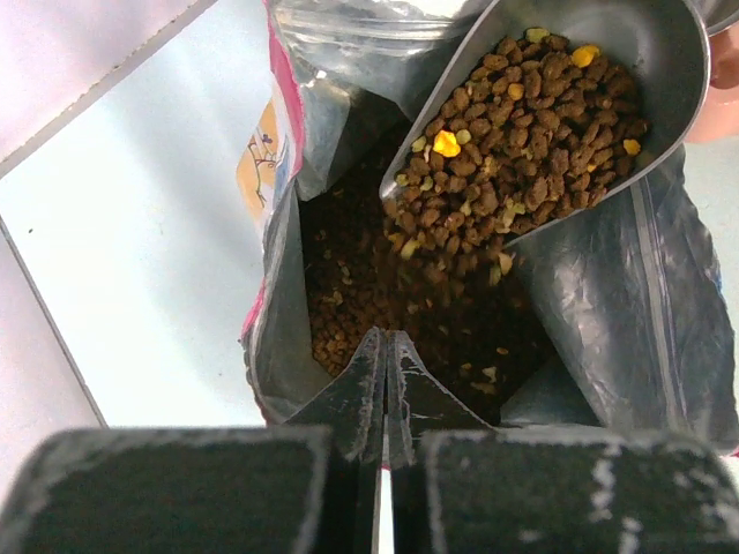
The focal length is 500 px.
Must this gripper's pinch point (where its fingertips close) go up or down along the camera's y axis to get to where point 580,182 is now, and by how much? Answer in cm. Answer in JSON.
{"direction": "up", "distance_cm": 5.2}

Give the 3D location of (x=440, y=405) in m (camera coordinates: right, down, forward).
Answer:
(0.013, 0.023, 0.087)

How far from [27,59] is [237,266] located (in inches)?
11.65

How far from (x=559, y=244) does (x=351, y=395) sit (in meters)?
0.14

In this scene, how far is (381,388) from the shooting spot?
0.10 m

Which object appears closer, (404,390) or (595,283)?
(404,390)

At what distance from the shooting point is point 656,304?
0.594 feet

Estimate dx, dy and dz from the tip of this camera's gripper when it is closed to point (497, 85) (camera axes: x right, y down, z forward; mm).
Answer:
(40, -86, 25)

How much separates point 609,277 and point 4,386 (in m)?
0.58

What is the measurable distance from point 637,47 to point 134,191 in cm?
52.1

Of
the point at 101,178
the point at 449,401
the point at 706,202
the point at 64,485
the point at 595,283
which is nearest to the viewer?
the point at 64,485

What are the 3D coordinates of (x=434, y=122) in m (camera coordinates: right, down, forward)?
(0.025, -0.059, 0.188)

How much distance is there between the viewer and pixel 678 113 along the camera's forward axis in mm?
154

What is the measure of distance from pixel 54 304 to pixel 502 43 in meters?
0.57

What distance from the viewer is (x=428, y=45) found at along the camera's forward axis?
0.615 feet

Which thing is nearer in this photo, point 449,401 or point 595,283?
point 449,401

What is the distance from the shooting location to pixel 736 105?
36.8 cm

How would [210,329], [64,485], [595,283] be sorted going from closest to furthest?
[64,485], [595,283], [210,329]

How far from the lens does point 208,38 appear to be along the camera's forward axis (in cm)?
54.0

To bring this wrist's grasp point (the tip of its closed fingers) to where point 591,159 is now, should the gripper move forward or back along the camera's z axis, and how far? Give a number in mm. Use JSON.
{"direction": "forward", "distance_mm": 21}

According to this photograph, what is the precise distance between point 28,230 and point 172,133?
209 mm

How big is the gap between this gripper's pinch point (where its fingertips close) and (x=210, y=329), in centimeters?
40.8

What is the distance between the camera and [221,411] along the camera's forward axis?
1.674 ft

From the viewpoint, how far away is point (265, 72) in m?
0.52

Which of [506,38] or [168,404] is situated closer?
[506,38]

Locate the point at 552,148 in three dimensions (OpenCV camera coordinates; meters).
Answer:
(0.066, -0.046, 0.175)

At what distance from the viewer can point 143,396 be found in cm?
53.3
